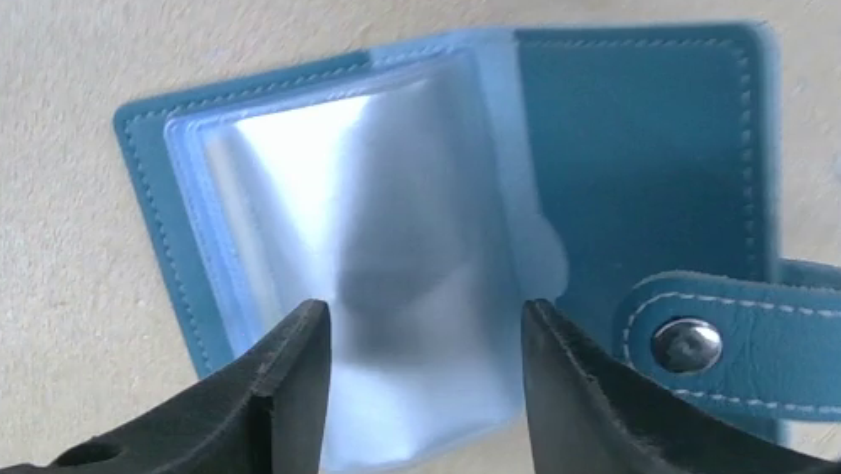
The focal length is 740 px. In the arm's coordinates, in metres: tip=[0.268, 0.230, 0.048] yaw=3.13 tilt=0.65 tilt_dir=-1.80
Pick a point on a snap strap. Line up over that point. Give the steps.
Snap strap: at (754, 346)
Spot straight below the gripper: (411, 284)
Error right in the image: about 0.050 m
Error up in the image: about 0.005 m, ignoring height (the point only appears below the landing spot because of the viewpoint)
Image right, in the arm's axes = (cos(yaw), sin(yaw)) = (cos(3.13), sin(3.13)) = (-1.000, 0.012)
Image up, in the arm's axes = (-sin(yaw), cos(yaw)) = (-0.012, -1.000)
Move = error right * image right + error up * image up = 0.050 * (-1.000, 0.012) + 0.005 * (-0.012, -1.000) = (-0.050, -0.004) m
Goal = tip + move = (0.268, 0.230) + (-0.050, -0.004) = (0.218, 0.226) m
Distance to move = sqrt((-0.050)^2 + (-0.004)^2) = 0.050 m
Lined up before the move (within 0.02 m)? 0.050 >= 0.02, so no
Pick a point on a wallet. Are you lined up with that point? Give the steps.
Wallet: at (427, 181)
Spot straight below the gripper: (411, 284)
Error right in the image: about 0.004 m
Error up in the image: about 0.024 m
Image right, in the arm's axes = (cos(yaw), sin(yaw)) = (cos(3.13), sin(3.13)) = (-1.000, 0.012)
Image up, in the arm's axes = (-sin(yaw), cos(yaw)) = (-0.012, -1.000)
Move = error right * image right + error up * image up = 0.004 * (-1.000, 0.012) + 0.024 * (-0.012, -1.000) = (-0.004, -0.024) m
Goal = tip + move = (0.268, 0.230) + (-0.004, -0.024) = (0.264, 0.206) m
Distance to move = sqrt((-0.004)^2 + (-0.024)^2) = 0.024 m
Lined up (within 0.02 m)? 0.024 >= 0.02, so no
